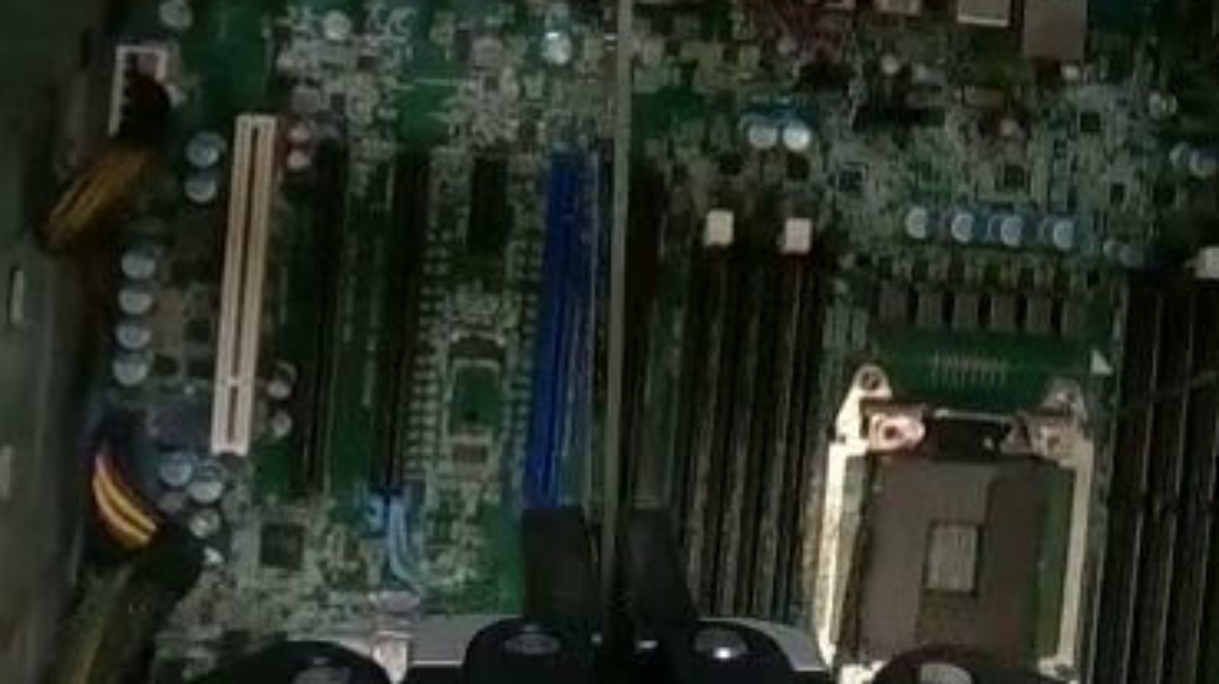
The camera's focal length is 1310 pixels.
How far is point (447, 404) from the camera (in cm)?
34.7
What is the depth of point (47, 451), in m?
0.316
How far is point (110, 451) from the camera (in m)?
0.313
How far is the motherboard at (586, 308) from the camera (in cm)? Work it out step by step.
True size ≈ 27.4 cm
Endpoints: (113, 310), (1124, 306)
Apparent size = √((1124 - 113)² + (310 - 306)²) = 1011 px
Depth = focal length × true size / apparent size = 1310 × 27.4 / 1011 = 35.5 cm
